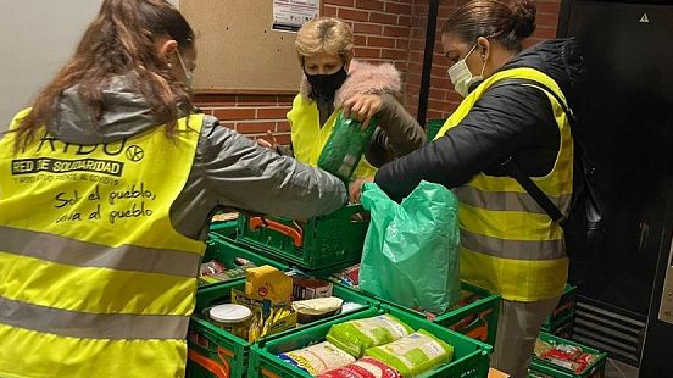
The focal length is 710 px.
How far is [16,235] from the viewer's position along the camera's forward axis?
4.63 ft

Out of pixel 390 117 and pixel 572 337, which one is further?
pixel 572 337

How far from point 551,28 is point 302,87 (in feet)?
6.84

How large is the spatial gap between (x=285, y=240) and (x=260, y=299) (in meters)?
0.34

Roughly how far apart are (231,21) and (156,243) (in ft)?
7.25

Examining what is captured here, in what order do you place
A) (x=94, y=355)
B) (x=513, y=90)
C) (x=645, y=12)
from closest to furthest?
(x=94, y=355), (x=513, y=90), (x=645, y=12)

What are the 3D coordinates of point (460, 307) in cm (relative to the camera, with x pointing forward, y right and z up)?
(179, 32, -30)

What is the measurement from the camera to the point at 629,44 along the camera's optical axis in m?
3.69

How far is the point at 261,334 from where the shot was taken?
152 centimetres

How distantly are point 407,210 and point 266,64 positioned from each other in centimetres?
202

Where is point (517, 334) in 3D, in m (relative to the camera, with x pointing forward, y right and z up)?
(2.05, 0.53, -0.43)

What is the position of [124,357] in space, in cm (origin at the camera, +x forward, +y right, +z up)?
(140, -41, -33)

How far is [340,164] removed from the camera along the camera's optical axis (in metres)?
1.89

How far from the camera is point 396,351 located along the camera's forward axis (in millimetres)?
1440

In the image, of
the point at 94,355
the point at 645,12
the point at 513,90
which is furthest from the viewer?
the point at 645,12

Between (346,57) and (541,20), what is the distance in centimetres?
205

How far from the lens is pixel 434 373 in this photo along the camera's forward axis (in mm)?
1364

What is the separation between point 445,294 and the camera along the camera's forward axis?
174 centimetres

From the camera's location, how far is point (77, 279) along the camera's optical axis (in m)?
1.36

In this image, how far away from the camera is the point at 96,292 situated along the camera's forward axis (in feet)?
4.46

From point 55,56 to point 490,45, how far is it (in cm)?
168

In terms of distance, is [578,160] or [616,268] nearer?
[578,160]
